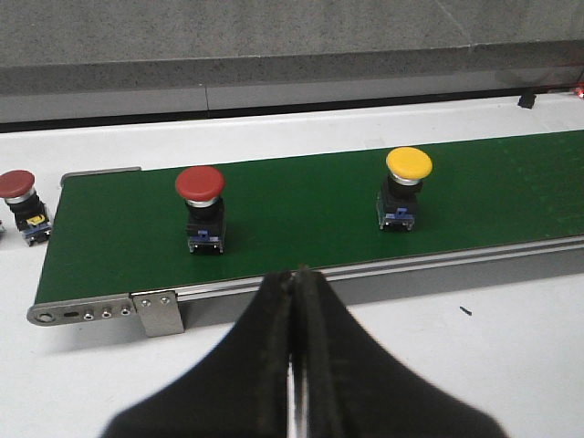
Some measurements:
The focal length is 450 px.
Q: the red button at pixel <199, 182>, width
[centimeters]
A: That'd be about 3.8cm.
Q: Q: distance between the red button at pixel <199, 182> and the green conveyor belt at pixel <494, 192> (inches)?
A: Somewhere around 11.8in.
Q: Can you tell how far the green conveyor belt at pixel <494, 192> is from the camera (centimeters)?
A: 46.6cm.
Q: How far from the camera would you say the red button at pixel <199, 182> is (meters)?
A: About 0.363m.
